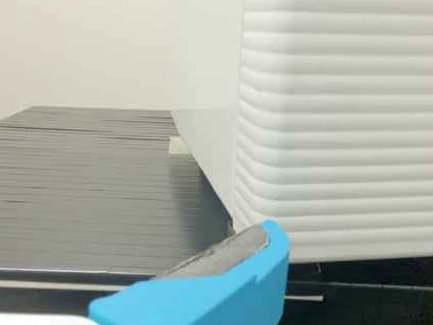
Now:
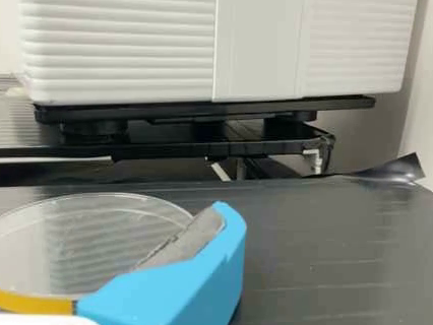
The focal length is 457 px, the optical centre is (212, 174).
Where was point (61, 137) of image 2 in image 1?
hidden
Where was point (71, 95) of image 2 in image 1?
[309, 239]
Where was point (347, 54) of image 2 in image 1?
out of view
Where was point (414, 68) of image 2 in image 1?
out of view
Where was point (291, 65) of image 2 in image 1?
out of view
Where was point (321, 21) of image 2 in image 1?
out of view
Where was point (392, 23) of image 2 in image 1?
out of view
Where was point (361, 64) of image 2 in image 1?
out of view
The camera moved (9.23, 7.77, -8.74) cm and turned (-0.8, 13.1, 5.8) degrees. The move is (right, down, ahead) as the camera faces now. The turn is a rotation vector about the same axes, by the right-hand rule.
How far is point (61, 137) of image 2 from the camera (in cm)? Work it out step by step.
Match in image 1: hidden, so can't triangulate
Depth by eye ≈ 39.1 cm
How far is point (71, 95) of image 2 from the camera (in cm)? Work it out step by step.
Match in image 1: (309, 239)
Lens distortion: small
Corrected for the turn = (309, 239) rotated by (0.8, -13.1, -5.8) degrees = (209, 226)
Shift in x = 209 − 71 = 138 px
Pixels from centre = 209 − 212 = -3 px
Depth = (focal length × move right − pixels from centre × move ahead) / shift = (457 × 9.23 − (-3) × (-8.74)) / 138 = (4218.11 − 26.22) / 138 = 4191.89 / 138 = 30.4 cm
